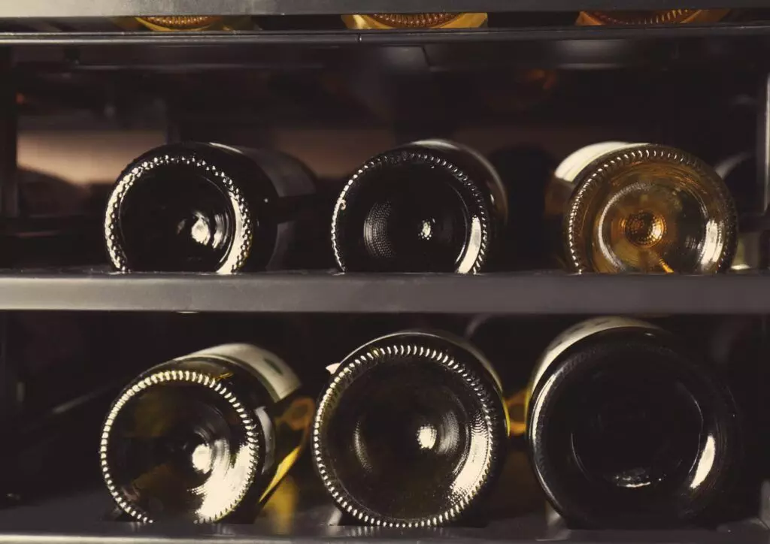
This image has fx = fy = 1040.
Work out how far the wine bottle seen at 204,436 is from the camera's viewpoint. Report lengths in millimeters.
470mm.

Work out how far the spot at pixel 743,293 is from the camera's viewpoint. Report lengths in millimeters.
414mm.

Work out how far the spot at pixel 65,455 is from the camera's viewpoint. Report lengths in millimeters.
526mm.

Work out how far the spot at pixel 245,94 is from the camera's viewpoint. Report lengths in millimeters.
579mm.

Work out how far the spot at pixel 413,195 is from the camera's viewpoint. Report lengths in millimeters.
489mm.

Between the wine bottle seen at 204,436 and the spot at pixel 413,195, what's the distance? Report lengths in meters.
0.15m.

